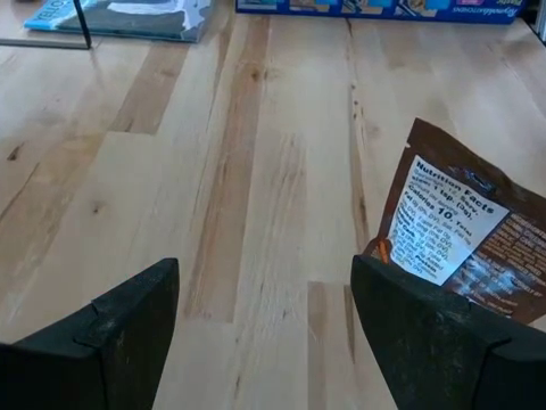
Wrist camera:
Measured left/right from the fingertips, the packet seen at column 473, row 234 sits 91 millimetres right.
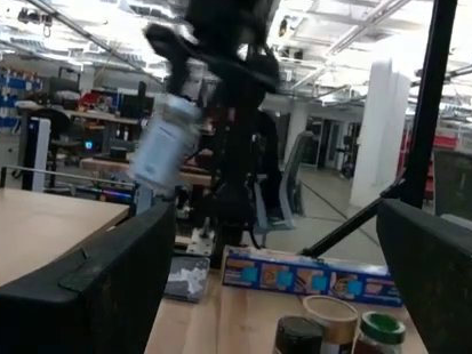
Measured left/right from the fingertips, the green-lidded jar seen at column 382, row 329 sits 133 millimetres right.
